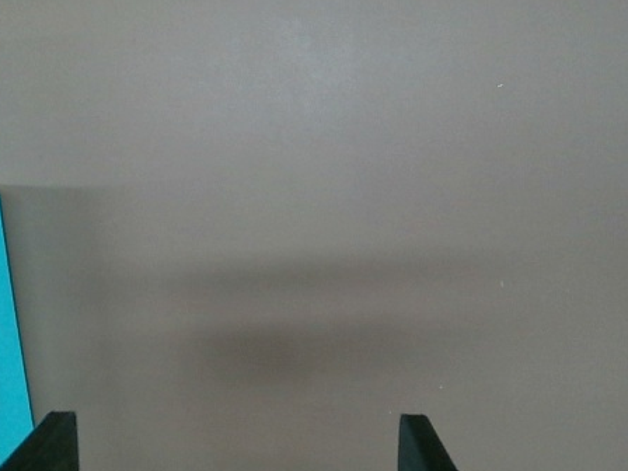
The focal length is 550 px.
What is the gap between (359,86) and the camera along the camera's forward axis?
1.710 ft

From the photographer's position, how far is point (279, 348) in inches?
22.12

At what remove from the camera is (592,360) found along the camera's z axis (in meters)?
0.569

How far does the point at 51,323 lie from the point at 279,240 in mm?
257

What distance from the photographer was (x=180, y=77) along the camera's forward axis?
51.7 centimetres

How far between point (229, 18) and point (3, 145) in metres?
0.261

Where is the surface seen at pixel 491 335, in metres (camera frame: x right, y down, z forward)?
(0.177, 0.101, 0.563)

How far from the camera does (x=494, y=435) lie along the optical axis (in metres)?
0.580

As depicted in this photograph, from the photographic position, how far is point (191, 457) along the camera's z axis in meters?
0.580

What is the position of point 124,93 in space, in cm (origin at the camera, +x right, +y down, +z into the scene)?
(-18.7, -14.0, 51.8)

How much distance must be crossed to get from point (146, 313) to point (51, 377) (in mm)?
129

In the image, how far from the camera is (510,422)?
57.8cm

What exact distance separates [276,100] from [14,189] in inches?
11.12

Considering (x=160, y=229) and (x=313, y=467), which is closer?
(x=160, y=229)

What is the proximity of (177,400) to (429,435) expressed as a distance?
0.481m

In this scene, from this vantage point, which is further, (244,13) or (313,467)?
(313,467)

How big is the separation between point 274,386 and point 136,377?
0.476 feet

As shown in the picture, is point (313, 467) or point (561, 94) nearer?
point (561, 94)

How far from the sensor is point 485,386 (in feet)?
1.875

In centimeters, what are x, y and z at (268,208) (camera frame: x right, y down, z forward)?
(-4.6, -2.7, 53.9)

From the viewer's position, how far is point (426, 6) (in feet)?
1.676
